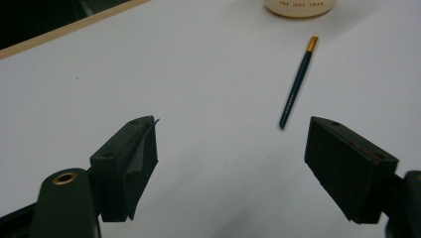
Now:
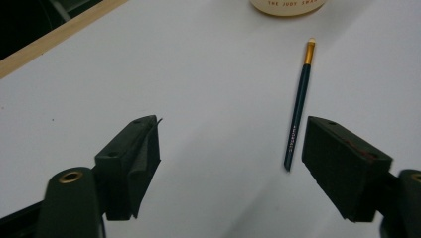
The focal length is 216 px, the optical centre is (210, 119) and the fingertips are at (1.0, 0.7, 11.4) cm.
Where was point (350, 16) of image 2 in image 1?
[353, 20]
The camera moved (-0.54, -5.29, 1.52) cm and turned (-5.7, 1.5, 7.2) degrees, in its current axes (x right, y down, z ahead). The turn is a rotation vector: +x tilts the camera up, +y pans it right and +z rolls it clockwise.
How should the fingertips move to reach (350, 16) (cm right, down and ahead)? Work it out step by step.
In image 1: (353, 20)
Lens distortion: small
Corrected for the turn = (353, 20) rotated by (5.7, -1.5, -7.2) degrees = (337, -23)
Parallax in y = -23 − 16 = -39 px
Pixels from centre = -23 − 119 = -142 px
Depth = (focal length × move down − pixels from centre × move ahead) / parallax = (216 × (-5.29) − (-142) × 1.52) / (-39) = (-1142.64 − (-215.84)) / (-39) = -926.8 / (-39) = 23.8 cm
Right of the camera ≈ 15.7 cm
Down from the camera ≈ -11.4 cm
Offset = (right, down, depth) − fingertips = (15.7, -11.4, 23.8) − (1.0, 0.7, 11.4) = (14.7, -12.1, 12.4) cm
Between the fingers? no
